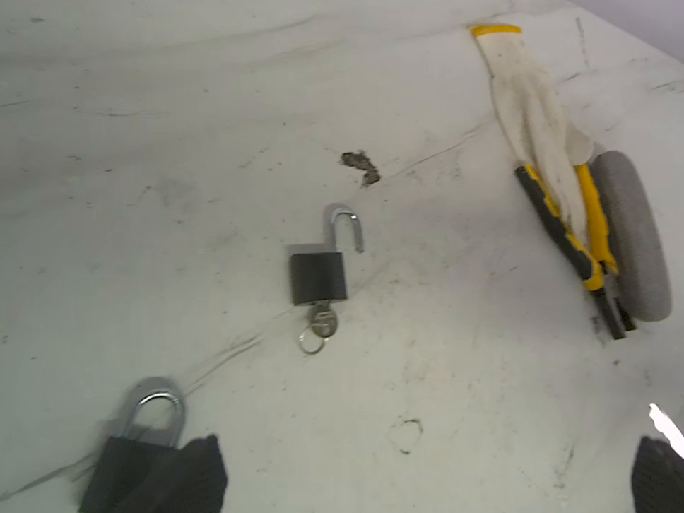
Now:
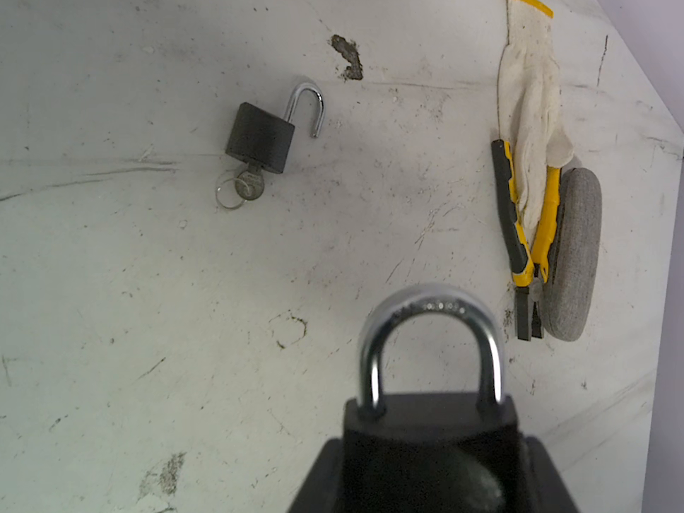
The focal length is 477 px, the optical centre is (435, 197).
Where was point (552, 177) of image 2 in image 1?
[583, 173]
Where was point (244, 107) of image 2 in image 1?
[293, 258]
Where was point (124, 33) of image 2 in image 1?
[177, 248]
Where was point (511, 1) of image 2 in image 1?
[479, 39]
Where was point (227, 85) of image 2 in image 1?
[273, 246]
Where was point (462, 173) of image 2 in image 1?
[500, 214]
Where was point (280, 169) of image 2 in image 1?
[343, 295]
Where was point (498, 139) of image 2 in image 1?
[519, 166]
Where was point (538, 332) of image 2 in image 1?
[631, 324]
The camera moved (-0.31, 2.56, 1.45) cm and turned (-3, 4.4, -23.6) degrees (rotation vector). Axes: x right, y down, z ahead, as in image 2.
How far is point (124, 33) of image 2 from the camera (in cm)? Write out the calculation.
Same point in image 1: (177, 248)
Lens distortion: small, but non-square pixels can throw off triangulation
Depth by eye ≈ 23.4 cm
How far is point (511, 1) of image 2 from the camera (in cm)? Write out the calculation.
Same point in image 1: (479, 39)
Lens distortion: small, but non-square pixels can throw off triangulation
Depth by eye ≈ 44.4 cm
